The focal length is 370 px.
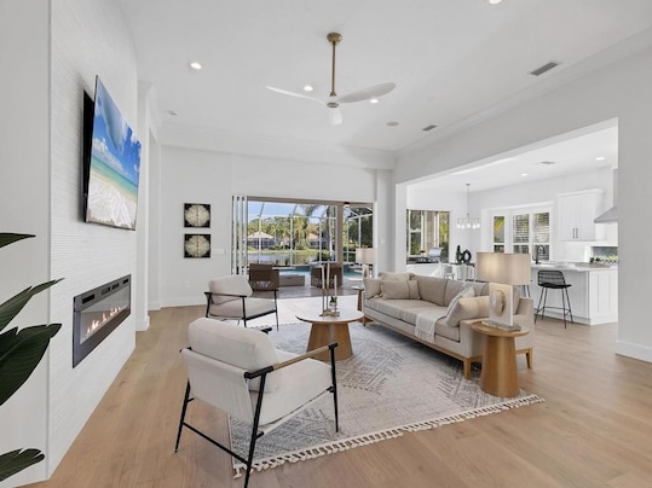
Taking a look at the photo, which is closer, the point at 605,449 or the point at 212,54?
the point at 605,449

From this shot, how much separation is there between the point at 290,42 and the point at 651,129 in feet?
12.2

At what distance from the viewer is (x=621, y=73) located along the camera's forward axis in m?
3.75

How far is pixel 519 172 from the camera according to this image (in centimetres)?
821

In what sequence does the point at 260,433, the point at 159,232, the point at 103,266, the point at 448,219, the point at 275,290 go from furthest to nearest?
the point at 448,219, the point at 159,232, the point at 275,290, the point at 103,266, the point at 260,433

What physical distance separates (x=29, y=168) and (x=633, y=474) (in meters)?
3.48

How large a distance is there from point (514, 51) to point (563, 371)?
327 centimetres

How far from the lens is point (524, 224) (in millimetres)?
10128

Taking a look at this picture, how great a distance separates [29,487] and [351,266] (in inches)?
348

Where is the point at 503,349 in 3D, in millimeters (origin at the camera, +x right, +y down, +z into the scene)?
(1397, 826, 2843)

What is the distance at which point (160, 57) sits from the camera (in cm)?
418

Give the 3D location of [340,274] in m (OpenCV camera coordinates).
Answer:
(0.36, 0.72, 8.77)

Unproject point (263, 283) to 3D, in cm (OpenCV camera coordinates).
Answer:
(-137, 86, 829)

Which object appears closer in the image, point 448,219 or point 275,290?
point 275,290

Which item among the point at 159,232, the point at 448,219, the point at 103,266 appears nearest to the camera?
the point at 103,266

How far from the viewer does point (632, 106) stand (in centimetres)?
368

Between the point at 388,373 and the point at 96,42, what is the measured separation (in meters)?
3.45

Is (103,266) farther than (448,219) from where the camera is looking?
No

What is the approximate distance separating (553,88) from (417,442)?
177 inches

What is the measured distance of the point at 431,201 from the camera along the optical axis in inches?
432

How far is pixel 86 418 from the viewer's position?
2.56 m

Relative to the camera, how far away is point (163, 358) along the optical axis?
390 centimetres

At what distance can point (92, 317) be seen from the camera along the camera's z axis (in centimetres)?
268
